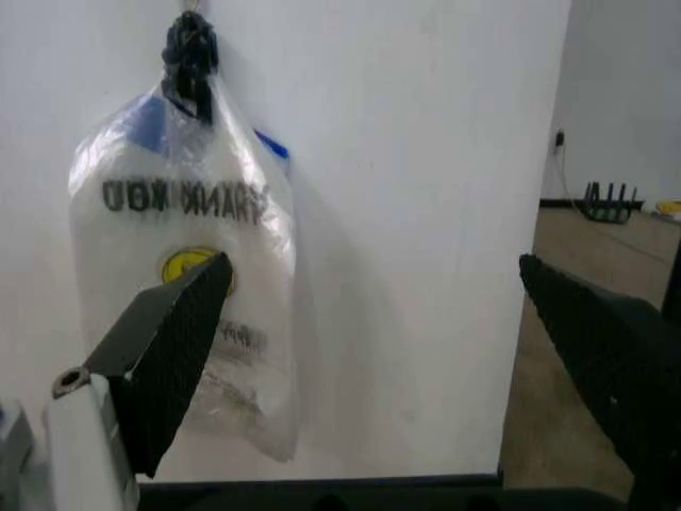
The difference in camera distance, the spot at 649,258 minus the spot at 282,233, is 1488 mm.
The difference in camera distance, the spot at 553,459 minus the spot at 285,240, is 350 mm.
The difference in camera distance, the spot at 592,49 minus the spot at 179,39, is 2053 mm.
